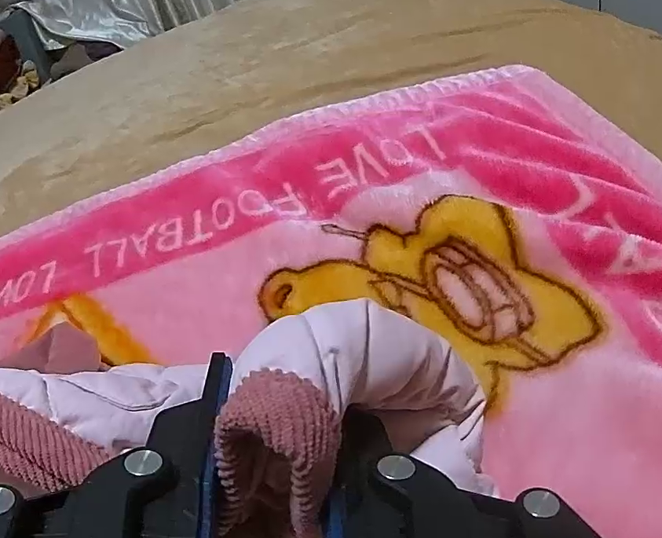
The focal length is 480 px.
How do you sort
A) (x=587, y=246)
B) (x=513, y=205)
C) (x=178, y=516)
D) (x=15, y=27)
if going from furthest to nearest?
1. (x=15, y=27)
2. (x=513, y=205)
3. (x=587, y=246)
4. (x=178, y=516)

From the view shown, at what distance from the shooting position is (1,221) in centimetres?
61.7

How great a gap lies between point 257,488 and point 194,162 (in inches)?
18.90

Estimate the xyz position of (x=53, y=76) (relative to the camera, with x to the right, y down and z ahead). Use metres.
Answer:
(-1.272, -0.901, 1.845)

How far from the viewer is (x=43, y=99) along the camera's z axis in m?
1.119

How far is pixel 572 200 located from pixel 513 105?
16.3 centimetres

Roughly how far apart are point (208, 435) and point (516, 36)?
687 millimetres

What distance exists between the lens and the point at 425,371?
0.105 meters

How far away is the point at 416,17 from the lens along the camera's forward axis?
739 mm

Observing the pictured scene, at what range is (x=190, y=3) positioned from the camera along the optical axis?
2.068 metres

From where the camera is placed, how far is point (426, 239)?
1.135 feet

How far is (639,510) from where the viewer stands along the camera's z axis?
0.579 feet

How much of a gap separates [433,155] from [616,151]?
0.539ft

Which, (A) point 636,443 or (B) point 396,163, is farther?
(B) point 396,163

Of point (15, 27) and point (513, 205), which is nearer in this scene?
point (513, 205)

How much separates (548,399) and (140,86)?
0.922m

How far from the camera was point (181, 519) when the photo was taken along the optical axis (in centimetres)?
6.4

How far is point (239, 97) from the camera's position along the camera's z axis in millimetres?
653

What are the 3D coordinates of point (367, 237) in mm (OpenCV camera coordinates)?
(28, -24, 368)

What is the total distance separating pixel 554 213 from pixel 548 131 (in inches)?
4.69

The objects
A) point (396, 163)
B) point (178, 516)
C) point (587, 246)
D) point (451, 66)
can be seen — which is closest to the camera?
point (178, 516)

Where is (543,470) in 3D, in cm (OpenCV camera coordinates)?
(10.9, 10.0, 21.1)
